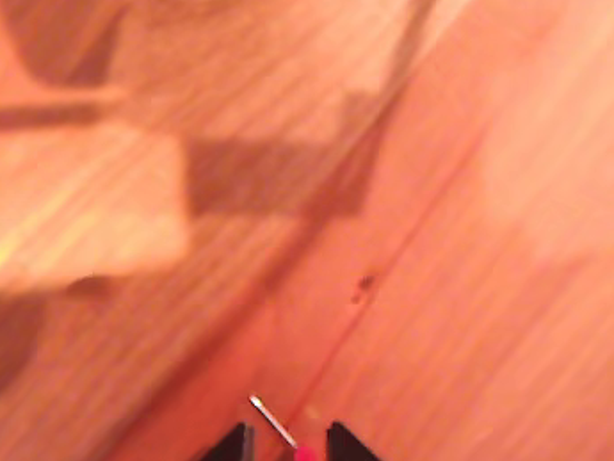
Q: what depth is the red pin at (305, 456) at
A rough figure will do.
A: 14 centimeters.
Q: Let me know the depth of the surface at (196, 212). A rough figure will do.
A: 14 centimeters.
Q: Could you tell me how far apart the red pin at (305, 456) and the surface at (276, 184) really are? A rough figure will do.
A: 5 centimeters.
